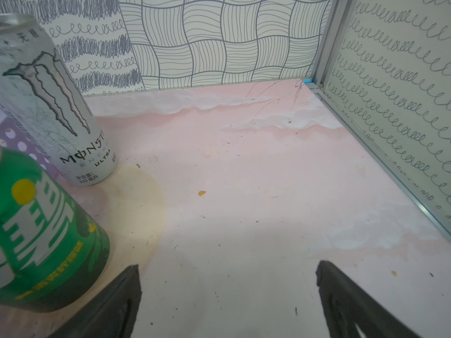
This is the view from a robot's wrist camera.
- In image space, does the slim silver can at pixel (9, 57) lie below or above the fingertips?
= above
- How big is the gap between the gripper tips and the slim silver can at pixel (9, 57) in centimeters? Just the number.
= 19.5
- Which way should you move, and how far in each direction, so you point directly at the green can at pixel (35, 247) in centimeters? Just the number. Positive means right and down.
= (-10.6, -0.4)
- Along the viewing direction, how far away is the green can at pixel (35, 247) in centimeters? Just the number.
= 10.4
